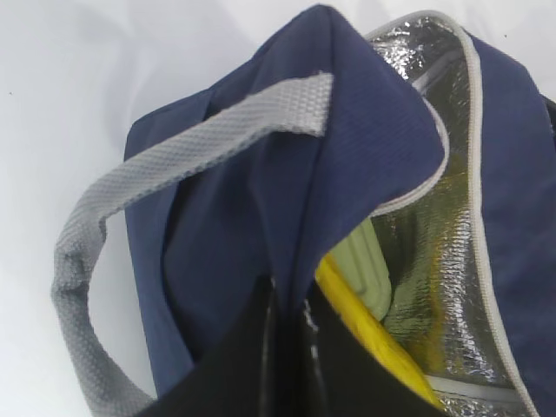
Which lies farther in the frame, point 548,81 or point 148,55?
point 548,81

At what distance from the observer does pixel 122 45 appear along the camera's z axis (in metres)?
0.327

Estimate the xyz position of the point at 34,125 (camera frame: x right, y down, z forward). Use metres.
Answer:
(-0.164, -0.046, 0.291)

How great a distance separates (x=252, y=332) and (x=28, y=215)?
0.253 m

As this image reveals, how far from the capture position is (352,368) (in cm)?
7.4

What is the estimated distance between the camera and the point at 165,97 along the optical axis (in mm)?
333

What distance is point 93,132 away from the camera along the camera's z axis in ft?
1.003

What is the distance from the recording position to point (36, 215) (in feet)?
0.936

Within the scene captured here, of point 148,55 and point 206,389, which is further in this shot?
point 148,55

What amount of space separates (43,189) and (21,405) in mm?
134

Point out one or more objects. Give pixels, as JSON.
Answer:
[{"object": "lunch box", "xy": [361, 274]}, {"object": "banana", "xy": [365, 334]}]

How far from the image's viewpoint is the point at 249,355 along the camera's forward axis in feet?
0.256

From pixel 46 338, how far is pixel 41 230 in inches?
2.71

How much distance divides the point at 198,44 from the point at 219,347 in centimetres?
31.8

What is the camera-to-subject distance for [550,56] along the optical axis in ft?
1.897

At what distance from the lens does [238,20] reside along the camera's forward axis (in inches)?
14.83

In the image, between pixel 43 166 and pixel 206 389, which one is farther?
pixel 43 166

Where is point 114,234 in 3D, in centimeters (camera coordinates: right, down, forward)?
(-11.5, 2.8, 30.2)
